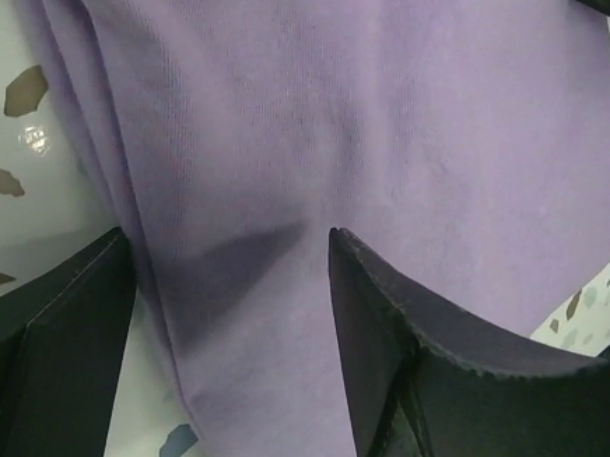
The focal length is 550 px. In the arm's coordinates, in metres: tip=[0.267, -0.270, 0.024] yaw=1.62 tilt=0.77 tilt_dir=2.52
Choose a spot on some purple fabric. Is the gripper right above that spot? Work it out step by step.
Purple fabric: pixel (305, 25)
Where the gripper would land: (229, 237)
Offset right in the picture ~ 0.024 m
Offset up in the picture ~ 0.056 m
Picture right, in the arm's axes = (cos(yaw), sin(yaw)) = (cos(1.62), sin(1.62)) = (-0.049, 0.999)
Picture up, in the arm's axes = (-sin(yaw), cos(yaw)) = (-0.999, -0.049)
Move = offset right * picture right + offset up * picture up = 0.024 * (-0.049, 0.999) + 0.056 * (-0.999, -0.049) = (-0.057, 0.021) m
Goal = tip + move = (0.267, -0.270) + (-0.057, 0.021) = (0.210, -0.249) m
Distance to move = sqrt((-0.057)**2 + 0.021**2) = 0.061 m
Lined up (within 0.02 m)? 0.061 >= 0.02, so no
